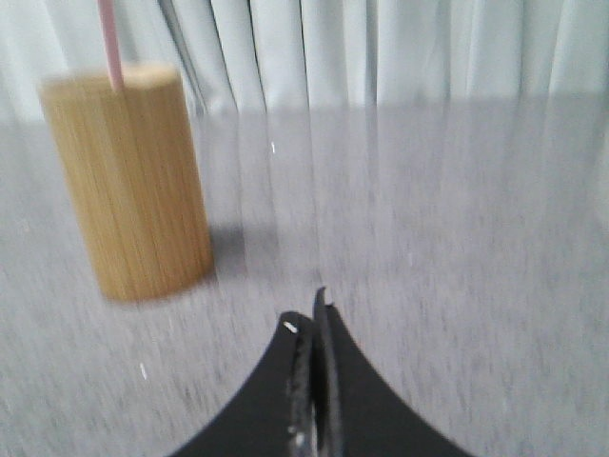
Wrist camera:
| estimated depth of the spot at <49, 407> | 0.230m |
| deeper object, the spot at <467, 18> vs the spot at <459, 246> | the spot at <467, 18> |
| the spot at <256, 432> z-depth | 0.066m |
